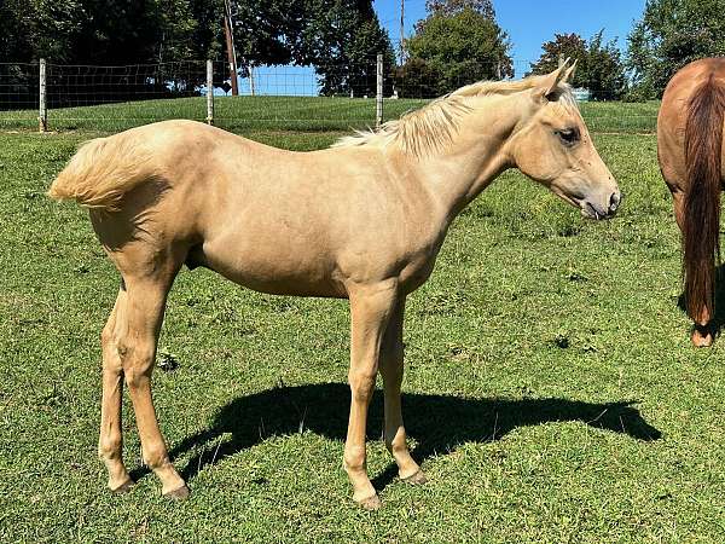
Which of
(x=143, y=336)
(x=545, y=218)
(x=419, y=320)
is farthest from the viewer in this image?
(x=545, y=218)

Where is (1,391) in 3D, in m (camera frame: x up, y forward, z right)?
(-0.80, 4.40, -2.43)

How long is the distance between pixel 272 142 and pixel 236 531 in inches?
402

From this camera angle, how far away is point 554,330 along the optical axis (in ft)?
19.0

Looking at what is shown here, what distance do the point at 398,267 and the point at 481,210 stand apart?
678cm

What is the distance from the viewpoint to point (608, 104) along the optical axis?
75.5ft

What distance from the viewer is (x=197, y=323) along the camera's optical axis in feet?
19.1

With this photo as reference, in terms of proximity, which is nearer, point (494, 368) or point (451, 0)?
point (494, 368)

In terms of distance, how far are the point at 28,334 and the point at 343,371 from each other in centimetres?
264

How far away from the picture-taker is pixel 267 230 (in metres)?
3.13

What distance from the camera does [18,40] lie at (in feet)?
91.2

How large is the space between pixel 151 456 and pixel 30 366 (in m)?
1.94

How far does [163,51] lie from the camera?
36844mm

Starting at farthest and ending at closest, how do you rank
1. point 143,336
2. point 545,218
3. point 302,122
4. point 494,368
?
point 302,122 > point 545,218 > point 494,368 > point 143,336

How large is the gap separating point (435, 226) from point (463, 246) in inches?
200

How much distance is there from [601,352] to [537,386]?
0.92m

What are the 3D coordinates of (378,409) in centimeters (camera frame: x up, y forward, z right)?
(-94, 447, 11)

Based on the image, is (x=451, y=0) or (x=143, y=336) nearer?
(x=143, y=336)

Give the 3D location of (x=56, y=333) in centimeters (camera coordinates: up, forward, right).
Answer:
(-51, 542, -255)

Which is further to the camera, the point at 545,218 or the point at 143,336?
the point at 545,218

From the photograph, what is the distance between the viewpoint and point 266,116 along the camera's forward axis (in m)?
17.3

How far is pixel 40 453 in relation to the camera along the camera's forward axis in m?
3.70

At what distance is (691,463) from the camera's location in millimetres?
3770
